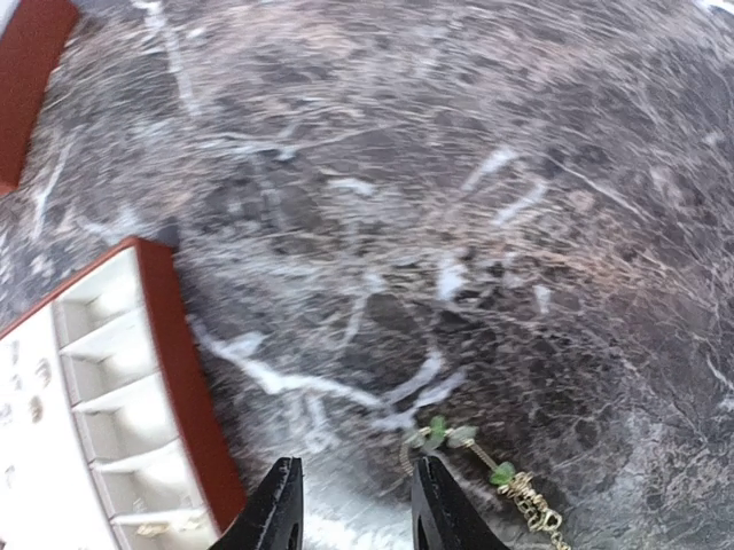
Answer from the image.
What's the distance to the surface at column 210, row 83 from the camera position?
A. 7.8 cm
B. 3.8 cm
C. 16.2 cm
C.
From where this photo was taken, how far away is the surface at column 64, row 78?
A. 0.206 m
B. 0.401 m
A.
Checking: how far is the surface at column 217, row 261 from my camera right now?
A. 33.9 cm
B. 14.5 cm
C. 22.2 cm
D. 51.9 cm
B.
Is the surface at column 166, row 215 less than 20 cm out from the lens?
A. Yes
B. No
A.
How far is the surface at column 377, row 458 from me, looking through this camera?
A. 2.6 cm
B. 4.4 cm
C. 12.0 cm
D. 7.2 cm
C.
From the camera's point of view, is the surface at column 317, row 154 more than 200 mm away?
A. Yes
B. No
B.
